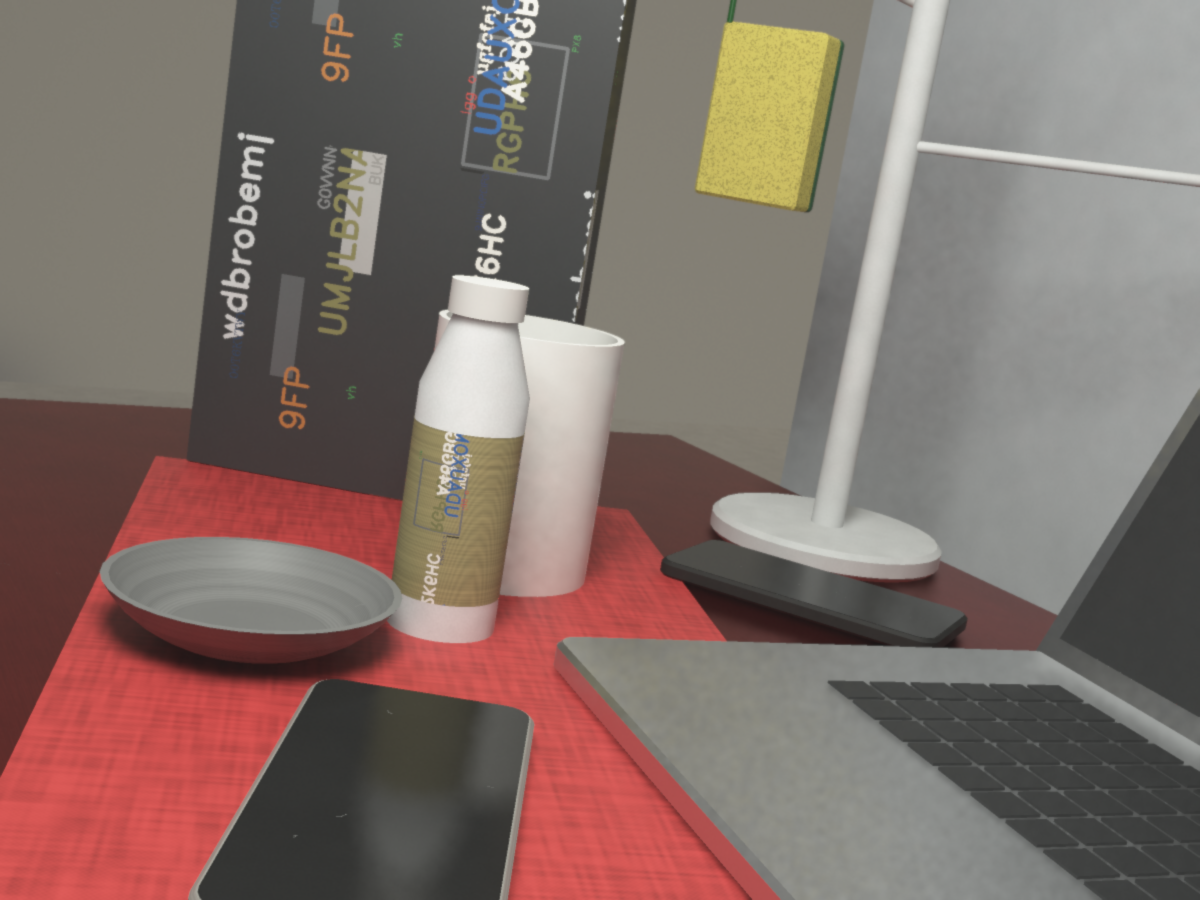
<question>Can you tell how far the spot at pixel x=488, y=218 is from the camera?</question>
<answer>Around 740 mm</answer>
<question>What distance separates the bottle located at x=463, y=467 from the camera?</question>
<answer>Around 557 mm</answer>
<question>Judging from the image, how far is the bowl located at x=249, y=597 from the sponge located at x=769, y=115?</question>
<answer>Around 425 mm</answer>
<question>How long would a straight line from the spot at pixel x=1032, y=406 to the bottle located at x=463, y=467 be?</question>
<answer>Around 521 mm</answer>
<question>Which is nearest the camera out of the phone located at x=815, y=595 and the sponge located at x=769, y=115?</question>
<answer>The phone</answer>
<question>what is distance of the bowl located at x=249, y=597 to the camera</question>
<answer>Around 571 mm</answer>
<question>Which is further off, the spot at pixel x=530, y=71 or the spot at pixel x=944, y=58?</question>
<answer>The spot at pixel x=944, y=58</answer>
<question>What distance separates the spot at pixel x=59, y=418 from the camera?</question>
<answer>Around 837 mm</answer>
